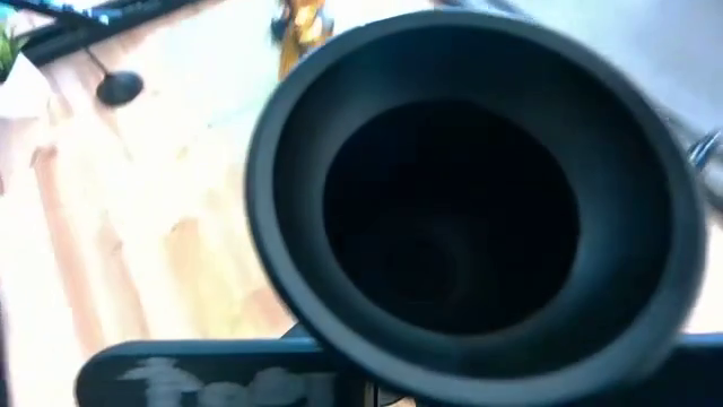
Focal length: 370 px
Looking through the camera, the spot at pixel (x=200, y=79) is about 56.8cm away.
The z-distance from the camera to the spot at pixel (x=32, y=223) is 46.0cm.
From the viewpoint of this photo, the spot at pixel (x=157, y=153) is 50.1cm away.
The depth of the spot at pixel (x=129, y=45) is 62.3cm.
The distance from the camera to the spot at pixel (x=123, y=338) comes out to 38.1cm.
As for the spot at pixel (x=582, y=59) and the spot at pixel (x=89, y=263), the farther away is the spot at pixel (x=89, y=263).
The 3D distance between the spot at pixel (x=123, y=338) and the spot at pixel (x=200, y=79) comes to 38.2cm.
